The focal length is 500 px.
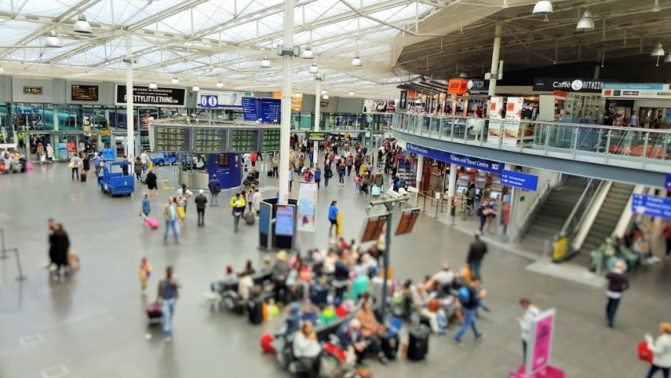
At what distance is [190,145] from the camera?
21.6 metres

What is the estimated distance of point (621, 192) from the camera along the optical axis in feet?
39.2

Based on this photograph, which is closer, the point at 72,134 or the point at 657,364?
the point at 657,364

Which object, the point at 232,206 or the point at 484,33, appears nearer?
the point at 232,206

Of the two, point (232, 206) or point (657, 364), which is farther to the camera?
point (232, 206)

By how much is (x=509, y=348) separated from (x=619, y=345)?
2141mm

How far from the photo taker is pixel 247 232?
14523 millimetres

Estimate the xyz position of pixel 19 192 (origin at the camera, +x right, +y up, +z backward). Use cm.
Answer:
(-660, -7, -1038)

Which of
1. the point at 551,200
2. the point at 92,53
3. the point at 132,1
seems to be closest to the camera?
the point at 551,200

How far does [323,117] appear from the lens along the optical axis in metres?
53.2

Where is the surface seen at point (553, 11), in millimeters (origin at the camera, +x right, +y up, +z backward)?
(8088, 6565, -18375)

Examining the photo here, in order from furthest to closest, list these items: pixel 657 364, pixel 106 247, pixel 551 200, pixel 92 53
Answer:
1. pixel 92 53
2. pixel 551 200
3. pixel 106 247
4. pixel 657 364

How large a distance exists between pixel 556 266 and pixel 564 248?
0.55m

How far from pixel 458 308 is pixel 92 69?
104ft

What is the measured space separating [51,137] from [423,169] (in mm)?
23106

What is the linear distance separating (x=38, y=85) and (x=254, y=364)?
98.9ft

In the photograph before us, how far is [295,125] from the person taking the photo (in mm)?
49094

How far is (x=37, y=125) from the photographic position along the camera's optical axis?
3059 cm

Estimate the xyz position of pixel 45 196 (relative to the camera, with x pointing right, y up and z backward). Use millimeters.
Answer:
(-6321, -156, -10805)

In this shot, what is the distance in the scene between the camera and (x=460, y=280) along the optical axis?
9.84 metres

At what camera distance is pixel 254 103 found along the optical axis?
26.4 meters

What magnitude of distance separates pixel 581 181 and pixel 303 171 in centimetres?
1599

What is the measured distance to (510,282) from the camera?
10742mm
